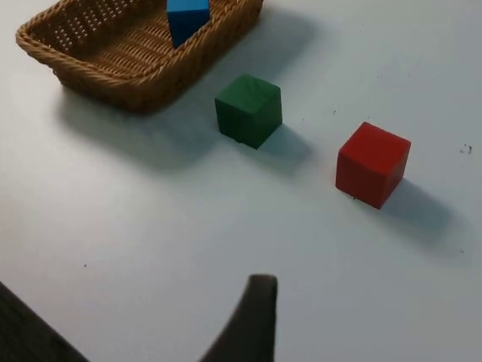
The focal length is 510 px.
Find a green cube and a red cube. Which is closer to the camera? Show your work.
Green cube: pixel (249, 104), depth ≈ 51.3 cm
Red cube: pixel (373, 158), depth ≈ 46.1 cm
Compare the depths: 46.1 < 51.3
Answer: red cube
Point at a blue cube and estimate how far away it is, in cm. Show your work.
Pixel: (188, 6)
Edges: (167, 18), (210, 15)
Span in the image = √((210 − 167)² + (18 − 15)²) = 43 px
Actual span ≈ 5.1 cm
Depth = focal length × actual span / span in the image = 510 × 5.1 / 43 = 60.5 cm
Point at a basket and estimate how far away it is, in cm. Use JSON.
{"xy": [104, 38], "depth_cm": 66.7}
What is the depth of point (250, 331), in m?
0.09
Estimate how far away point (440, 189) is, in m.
0.50
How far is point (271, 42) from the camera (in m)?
0.67
